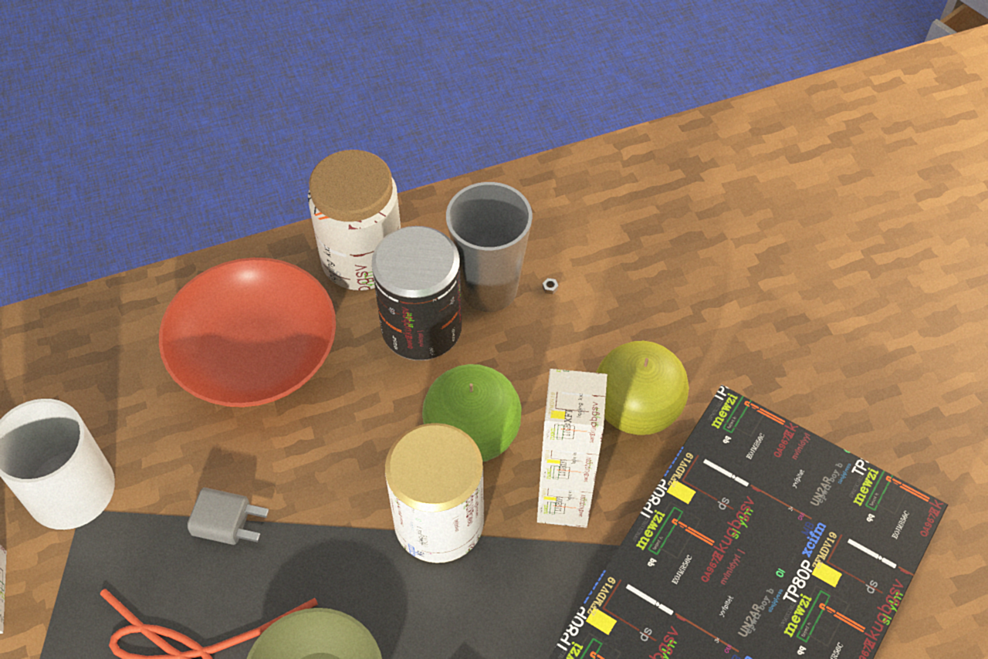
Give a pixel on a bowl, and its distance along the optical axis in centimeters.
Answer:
(247,332), 109.5 centimeters

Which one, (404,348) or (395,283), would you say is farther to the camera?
(404,348)

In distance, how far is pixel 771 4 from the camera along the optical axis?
7.522ft

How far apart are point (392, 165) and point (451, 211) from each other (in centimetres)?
106.2

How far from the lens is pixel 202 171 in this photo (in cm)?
207.0

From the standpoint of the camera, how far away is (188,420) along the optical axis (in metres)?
1.050

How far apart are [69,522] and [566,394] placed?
1.425 feet

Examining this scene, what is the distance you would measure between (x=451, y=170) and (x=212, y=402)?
1118mm

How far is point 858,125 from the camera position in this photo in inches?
48.63

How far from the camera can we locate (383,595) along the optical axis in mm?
965

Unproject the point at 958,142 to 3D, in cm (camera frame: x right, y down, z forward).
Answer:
(47.3, -19.1, 122.3)

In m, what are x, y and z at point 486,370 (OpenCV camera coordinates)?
(-0.006, 0.034, 0.997)

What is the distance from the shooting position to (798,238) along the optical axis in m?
1.158

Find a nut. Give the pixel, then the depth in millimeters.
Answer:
(550, 289), 1117 millimeters

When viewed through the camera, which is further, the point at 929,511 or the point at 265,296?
the point at 265,296

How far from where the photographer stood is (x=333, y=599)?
96.2cm

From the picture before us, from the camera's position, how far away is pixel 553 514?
0.981 meters

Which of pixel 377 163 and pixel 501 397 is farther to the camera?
pixel 377 163

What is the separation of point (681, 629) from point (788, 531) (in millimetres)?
120
